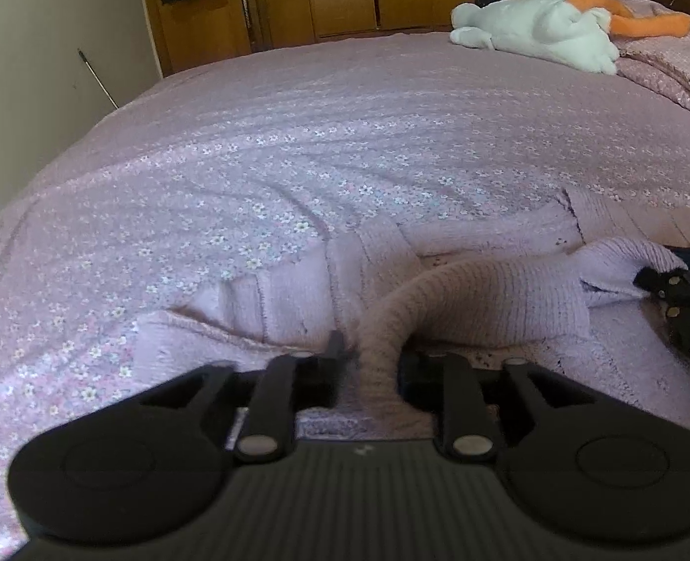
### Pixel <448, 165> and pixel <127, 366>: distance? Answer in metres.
Somewhere around 0.309 metres.

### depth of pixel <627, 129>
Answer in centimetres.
About 35.9 centimetres.

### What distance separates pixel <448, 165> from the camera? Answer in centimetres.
I'd say 32.2 centimetres.

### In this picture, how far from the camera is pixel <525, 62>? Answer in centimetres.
65.7 centimetres or so.

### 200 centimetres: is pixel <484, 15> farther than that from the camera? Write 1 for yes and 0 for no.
0

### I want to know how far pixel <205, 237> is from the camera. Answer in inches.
About 11.2 inches from the camera.

